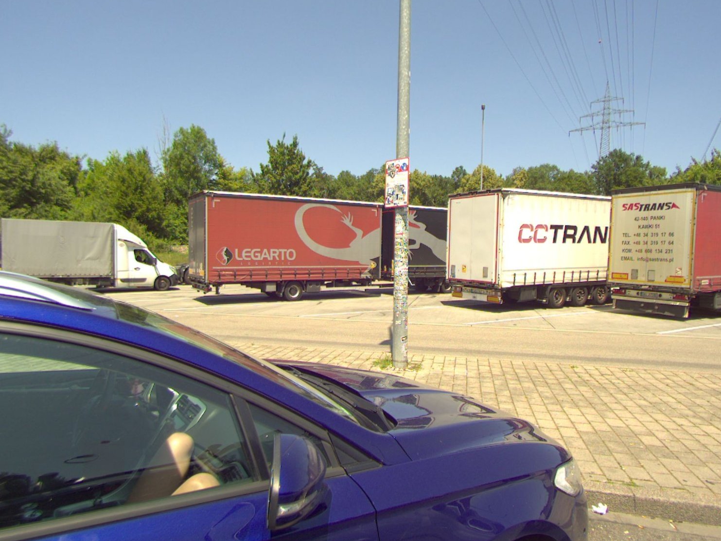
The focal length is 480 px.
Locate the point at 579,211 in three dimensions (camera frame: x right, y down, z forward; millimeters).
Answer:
(8169, -2100, 18377)

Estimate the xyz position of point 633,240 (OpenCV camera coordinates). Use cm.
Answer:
(885, -95, 1605)

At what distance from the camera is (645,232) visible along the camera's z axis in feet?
51.5

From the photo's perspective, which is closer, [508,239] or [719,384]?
[719,384]

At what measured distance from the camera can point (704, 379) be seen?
622 centimetres

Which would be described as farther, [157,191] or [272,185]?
[272,185]

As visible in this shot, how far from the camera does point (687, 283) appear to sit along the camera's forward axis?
14.8 meters

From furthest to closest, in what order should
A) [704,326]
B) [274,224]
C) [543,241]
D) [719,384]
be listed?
[274,224] → [543,241] → [704,326] → [719,384]

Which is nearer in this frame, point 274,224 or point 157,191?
point 274,224

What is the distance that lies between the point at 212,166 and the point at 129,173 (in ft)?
22.8

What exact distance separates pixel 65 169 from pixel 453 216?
40.3 m

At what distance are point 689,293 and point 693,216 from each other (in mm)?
3967

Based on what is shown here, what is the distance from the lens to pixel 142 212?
1420 inches

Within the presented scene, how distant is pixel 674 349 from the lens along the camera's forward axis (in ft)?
31.0

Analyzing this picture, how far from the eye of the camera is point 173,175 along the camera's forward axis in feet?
131

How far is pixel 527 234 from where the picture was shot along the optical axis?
16.9 metres

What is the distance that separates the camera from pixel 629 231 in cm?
1619

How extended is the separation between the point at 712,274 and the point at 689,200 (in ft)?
9.19

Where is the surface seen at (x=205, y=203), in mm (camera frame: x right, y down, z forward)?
(-5604, -2309, 16990)

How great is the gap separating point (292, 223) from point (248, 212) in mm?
1824

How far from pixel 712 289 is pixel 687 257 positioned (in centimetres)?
213

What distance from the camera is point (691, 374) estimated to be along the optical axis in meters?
6.40

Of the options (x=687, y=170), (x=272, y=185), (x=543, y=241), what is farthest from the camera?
(x=272, y=185)
